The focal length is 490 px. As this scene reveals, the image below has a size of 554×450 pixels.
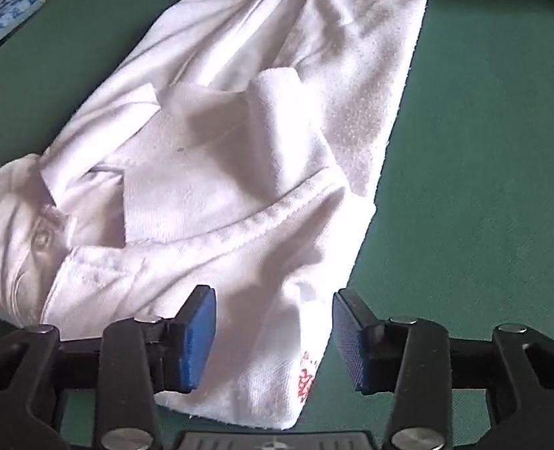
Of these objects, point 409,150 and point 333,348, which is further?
point 409,150

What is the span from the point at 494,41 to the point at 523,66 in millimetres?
37

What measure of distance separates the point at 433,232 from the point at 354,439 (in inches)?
6.94

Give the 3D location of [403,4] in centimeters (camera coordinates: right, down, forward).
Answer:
(9.6, -16.5, 34.1)

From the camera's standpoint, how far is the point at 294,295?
0.163 meters

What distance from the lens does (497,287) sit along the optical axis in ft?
0.644

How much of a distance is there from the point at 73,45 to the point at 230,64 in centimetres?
21.6

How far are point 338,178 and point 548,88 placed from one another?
156 millimetres

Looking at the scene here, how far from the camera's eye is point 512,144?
9.66 inches

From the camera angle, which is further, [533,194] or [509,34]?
[509,34]

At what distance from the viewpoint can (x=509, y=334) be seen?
8.7 centimetres

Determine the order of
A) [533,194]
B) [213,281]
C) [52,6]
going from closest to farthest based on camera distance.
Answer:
1. [213,281]
2. [533,194]
3. [52,6]

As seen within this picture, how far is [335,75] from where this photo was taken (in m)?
0.295

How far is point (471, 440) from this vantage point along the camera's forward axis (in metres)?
0.148

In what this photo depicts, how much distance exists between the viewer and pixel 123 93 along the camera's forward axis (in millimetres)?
343

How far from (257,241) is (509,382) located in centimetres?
13.8

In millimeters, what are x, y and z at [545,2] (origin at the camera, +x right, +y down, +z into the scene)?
(218, -174, 330)

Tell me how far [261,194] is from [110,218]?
2.98 inches

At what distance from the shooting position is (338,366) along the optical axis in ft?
0.626

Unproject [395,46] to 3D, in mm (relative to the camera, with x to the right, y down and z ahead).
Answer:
(77, -114, 301)

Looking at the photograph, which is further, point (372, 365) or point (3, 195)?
point (3, 195)

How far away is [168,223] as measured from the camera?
8.79 inches

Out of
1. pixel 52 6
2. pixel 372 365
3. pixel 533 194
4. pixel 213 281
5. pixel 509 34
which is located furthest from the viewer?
pixel 52 6
